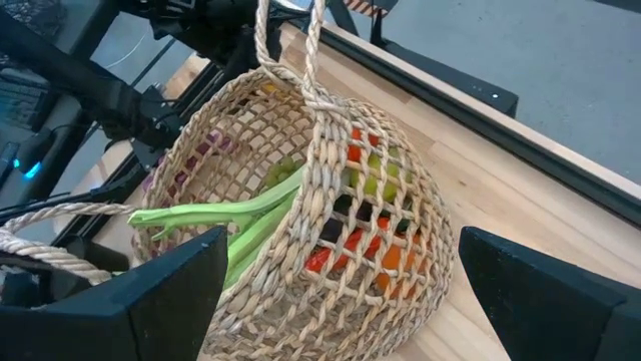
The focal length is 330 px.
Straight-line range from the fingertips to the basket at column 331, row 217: 137 mm.
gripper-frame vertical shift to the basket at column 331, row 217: Down by 56 mm.
